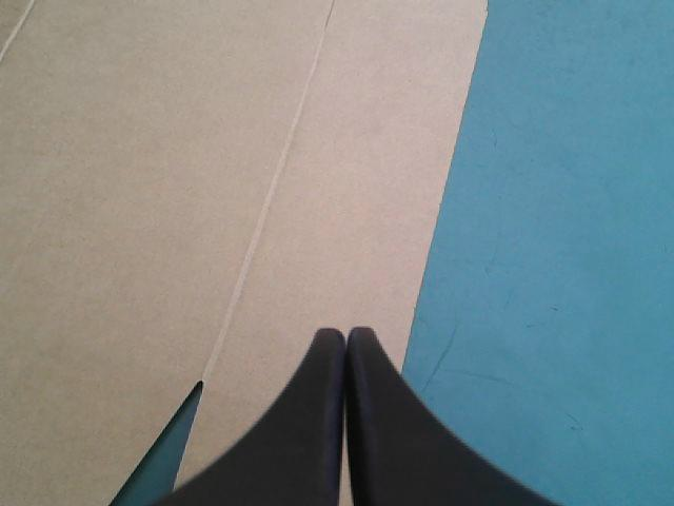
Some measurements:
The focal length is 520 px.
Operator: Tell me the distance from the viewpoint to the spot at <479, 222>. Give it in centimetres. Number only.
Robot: 31.1
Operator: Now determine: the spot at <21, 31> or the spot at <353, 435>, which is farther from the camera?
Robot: spot at <21, 31>
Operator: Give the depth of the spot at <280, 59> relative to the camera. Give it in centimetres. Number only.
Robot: 33.2
